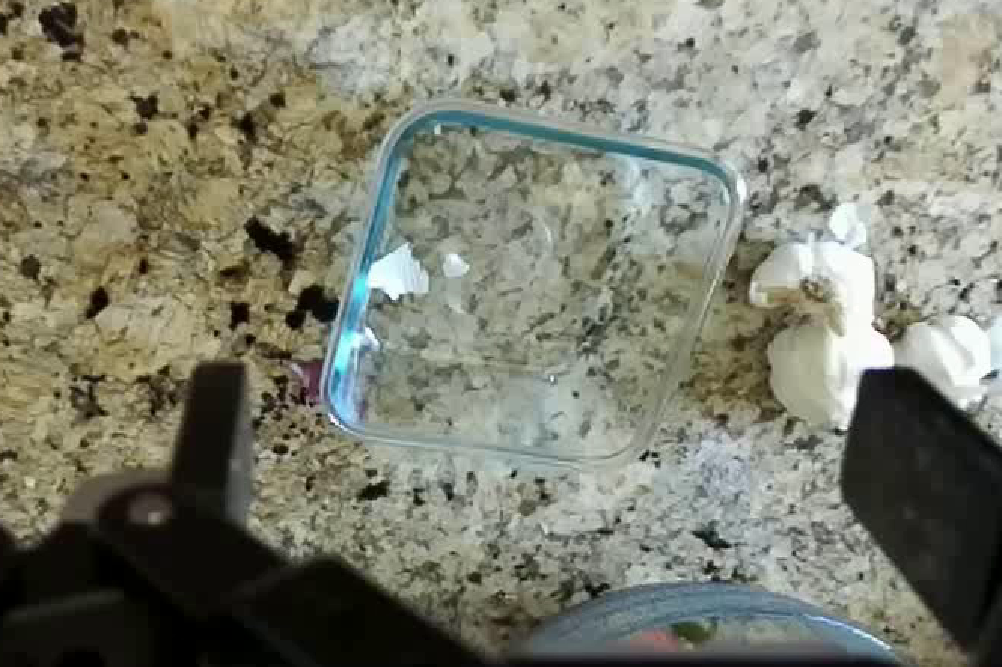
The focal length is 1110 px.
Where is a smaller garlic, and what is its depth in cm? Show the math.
Pixel: (818, 362)
Endpoints: (788, 411), (852, 326)
Size in pixels = sqrt((852 - 788)^2 + (411 - 326)^2) = 106 px
Actual size: about 5.5 cm
Depth = focal length * actual size / size in pixels = 1110 * 5.5 / 106 = 57.6 cm
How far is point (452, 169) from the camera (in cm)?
52.4
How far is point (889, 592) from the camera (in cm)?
67.4
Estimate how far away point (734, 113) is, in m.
0.526
